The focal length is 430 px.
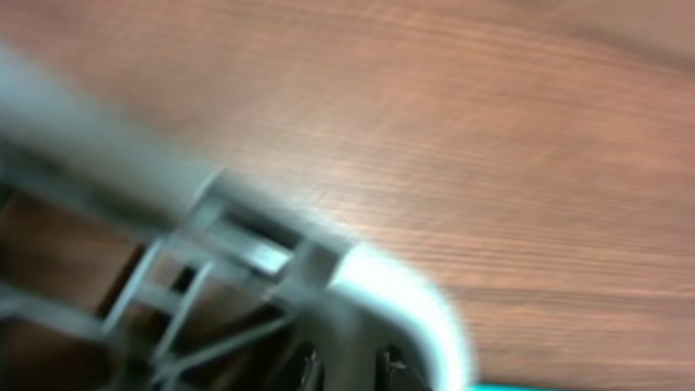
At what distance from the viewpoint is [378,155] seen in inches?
8.16

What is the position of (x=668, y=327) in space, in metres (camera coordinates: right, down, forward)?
(0.204, 0.084, 0.268)

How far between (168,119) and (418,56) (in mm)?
124

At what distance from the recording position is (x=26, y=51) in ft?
0.53

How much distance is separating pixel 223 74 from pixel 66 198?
7.8cm

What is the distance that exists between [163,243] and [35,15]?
97 millimetres

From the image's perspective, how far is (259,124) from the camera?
0.619ft

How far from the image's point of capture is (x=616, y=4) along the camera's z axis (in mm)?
245

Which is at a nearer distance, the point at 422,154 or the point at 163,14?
the point at 163,14

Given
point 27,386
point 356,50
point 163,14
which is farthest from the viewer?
point 356,50

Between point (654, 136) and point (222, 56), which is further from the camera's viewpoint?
point (654, 136)

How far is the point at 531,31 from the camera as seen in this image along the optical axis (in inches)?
9.90

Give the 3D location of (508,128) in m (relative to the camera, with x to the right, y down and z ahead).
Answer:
(0.088, -0.036, 0.238)

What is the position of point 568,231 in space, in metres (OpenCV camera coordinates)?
(0.127, 0.021, 0.246)

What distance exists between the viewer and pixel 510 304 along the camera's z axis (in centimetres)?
22.5

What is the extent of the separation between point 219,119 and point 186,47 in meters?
0.03

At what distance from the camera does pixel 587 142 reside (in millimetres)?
259

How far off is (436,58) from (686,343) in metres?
0.24

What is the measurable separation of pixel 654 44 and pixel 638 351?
0.642ft

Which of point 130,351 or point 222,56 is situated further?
point 222,56

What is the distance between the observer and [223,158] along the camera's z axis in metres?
0.18

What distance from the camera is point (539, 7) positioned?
10.03 inches

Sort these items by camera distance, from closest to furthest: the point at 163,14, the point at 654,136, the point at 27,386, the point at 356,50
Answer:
1. the point at 27,386
2. the point at 163,14
3. the point at 356,50
4. the point at 654,136
